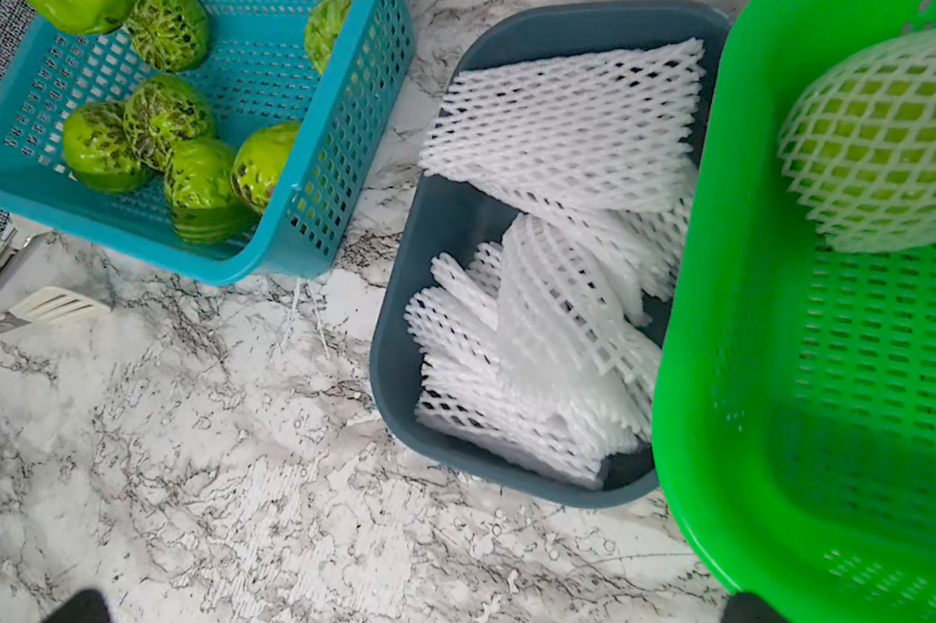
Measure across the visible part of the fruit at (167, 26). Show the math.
Real size ~ 6.9 cm
Opposite edges: (129, 35), (207, 18)
Size in pixels = sqrt((207 - 129)**2 + (35 - 18)**2) = 80 px
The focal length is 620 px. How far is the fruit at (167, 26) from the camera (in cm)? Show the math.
Distance = focal length * real size / size in pixels = 620 * 6.9 / 80 = 53.5 cm
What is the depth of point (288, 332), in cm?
45.5
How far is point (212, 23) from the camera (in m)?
0.586
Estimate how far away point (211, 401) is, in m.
0.464
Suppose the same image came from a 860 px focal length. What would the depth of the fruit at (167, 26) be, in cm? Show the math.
Distance = focal length * real size / size in pixels = 860 * 6.9 / 80 = 74.2 cm
